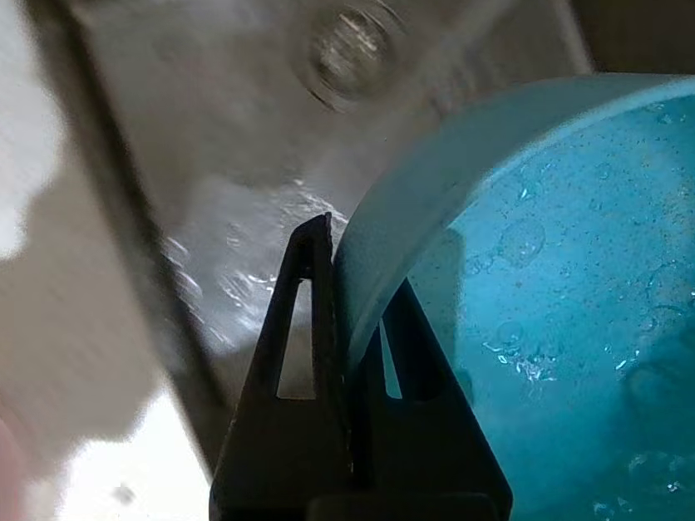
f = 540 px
Depth comparison between pixel x=72, y=276 and pixel x=553, y=315: which is farther?
pixel x=72, y=276
How far from the camera would you say pixel x=317, y=8 is?
about 482 millimeters
Which is closest to the camera between pixel x=254, y=128 and pixel x=633, y=132?
pixel x=633, y=132
camera to pixel x=264, y=233 distance pls
about 466 millimeters
distance from camera to pixel x=250, y=48?
about 461 millimeters
Give the 3D distance separating pixel x=317, y=8 and pixel x=250, y=48.
about 73 millimeters
